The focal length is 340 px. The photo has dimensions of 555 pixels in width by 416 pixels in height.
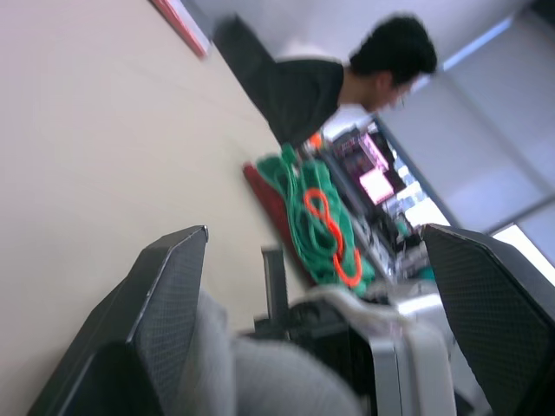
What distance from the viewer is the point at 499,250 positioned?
7.2 centimetres

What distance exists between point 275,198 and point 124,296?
1.109ft

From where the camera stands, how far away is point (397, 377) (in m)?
0.116

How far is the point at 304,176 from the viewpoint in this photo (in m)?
0.422

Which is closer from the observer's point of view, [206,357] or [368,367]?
[206,357]

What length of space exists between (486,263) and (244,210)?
0.273m

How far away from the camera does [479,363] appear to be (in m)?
0.075

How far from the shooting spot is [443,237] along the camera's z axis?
0.091 metres

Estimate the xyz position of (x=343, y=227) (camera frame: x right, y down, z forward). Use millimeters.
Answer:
(82, 25, 426)

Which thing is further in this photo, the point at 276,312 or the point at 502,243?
the point at 276,312

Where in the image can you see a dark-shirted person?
(321, 82)

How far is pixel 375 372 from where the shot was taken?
0.380 feet

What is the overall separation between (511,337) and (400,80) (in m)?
0.988

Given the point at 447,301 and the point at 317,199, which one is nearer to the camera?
the point at 447,301

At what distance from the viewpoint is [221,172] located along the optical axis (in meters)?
0.338

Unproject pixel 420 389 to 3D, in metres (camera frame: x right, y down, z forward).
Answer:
(0.048, 0.062, 0.114)

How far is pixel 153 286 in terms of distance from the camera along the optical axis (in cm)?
6.4
